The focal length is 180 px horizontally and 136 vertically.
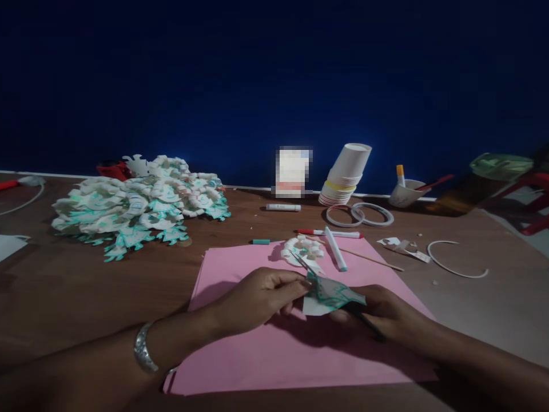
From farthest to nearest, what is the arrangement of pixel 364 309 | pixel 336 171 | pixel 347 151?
pixel 336 171 > pixel 347 151 > pixel 364 309

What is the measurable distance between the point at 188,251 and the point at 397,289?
1.180 ft

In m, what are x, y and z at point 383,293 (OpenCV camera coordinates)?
(0.124, 0.132, 0.209)

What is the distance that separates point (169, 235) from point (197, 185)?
6.74 inches

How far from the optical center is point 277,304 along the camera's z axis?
0.184m

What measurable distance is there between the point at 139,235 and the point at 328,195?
1.346 ft

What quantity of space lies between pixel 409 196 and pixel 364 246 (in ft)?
0.725

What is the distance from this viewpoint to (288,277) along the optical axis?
21.7 cm

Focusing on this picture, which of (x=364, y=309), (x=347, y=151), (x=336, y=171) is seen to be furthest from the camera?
(x=336, y=171)

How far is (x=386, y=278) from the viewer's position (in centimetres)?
30.3

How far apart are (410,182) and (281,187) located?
328 millimetres

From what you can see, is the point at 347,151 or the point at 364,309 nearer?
the point at 364,309

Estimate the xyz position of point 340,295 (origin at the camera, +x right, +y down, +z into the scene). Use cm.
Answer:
(7.4, 13.4, 20.5)

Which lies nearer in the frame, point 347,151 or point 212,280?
point 212,280

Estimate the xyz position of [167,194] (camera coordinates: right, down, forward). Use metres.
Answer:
(-0.217, -0.032, 0.365)

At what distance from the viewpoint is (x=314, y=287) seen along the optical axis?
21.4 cm

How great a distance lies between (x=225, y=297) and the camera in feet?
0.633

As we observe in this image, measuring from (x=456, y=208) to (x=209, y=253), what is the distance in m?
0.581

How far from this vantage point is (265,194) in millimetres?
497

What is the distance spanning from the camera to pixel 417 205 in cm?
48.5

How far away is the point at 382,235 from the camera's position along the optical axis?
38.9 centimetres

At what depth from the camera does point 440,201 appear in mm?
467
